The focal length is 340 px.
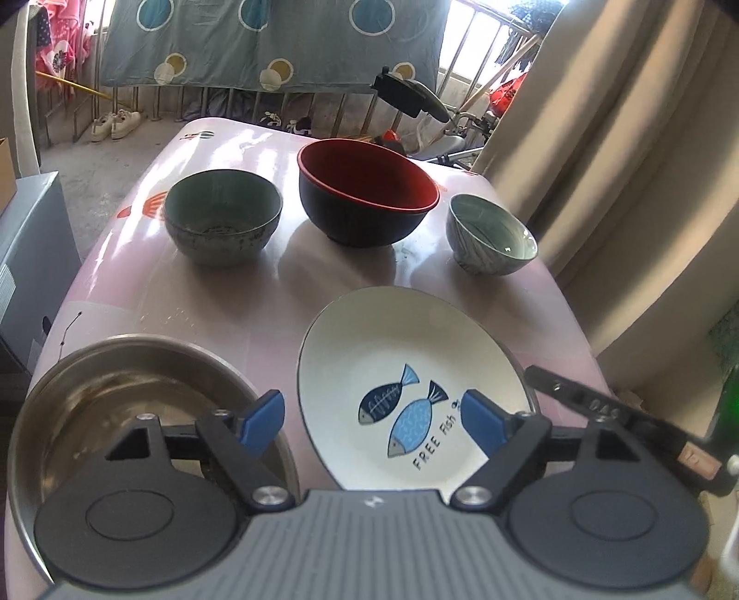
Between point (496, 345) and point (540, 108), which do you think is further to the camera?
point (540, 108)

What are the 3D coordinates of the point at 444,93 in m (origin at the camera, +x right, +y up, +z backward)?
(0.381, 1.167, -1.521)

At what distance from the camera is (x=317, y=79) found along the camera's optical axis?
1.379m

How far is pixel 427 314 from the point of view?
0.295 metres

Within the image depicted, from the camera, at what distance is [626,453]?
71 mm

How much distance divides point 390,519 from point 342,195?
0.939ft

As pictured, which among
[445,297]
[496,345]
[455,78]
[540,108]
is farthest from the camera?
[455,78]

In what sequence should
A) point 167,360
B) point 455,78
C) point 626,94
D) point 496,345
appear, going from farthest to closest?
point 455,78 > point 626,94 > point 496,345 > point 167,360

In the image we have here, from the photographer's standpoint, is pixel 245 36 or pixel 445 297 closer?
pixel 445 297

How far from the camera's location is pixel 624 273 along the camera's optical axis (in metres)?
0.773

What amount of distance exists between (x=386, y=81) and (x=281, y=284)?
1.156 metres

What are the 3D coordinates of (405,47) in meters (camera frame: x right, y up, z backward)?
(0.157, 1.271, -1.277)

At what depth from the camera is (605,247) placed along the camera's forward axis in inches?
33.02

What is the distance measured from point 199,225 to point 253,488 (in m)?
0.314

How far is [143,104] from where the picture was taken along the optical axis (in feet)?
4.360

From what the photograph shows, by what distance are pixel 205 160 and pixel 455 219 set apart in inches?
13.54

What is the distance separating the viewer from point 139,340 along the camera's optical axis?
19.6 centimetres

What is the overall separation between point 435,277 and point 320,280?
139mm

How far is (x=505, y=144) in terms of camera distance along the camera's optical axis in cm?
73.1

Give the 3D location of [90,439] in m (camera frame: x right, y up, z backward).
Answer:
(-0.195, -0.087, -0.166)

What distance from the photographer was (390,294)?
0.280 m

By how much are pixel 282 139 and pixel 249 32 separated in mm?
1288

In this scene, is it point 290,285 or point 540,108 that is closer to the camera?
point 290,285
